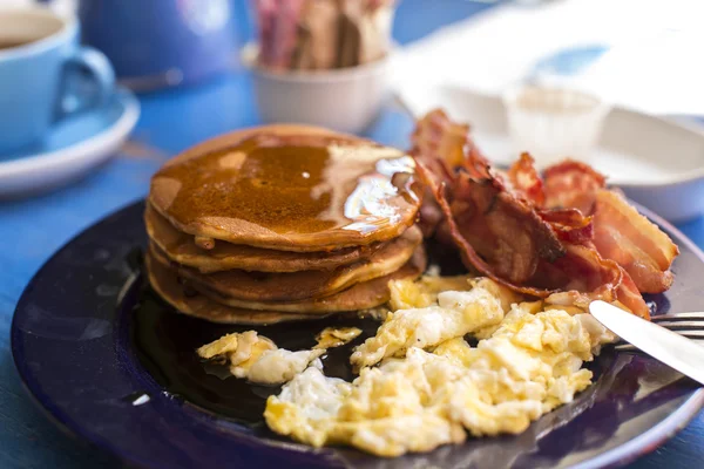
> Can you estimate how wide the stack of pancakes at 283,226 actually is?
About 113 mm.
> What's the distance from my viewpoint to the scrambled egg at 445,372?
About 412 mm.
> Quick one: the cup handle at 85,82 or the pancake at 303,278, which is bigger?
The pancake.
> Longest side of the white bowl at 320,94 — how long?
About 80 mm.
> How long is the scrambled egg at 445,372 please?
About 131 mm.
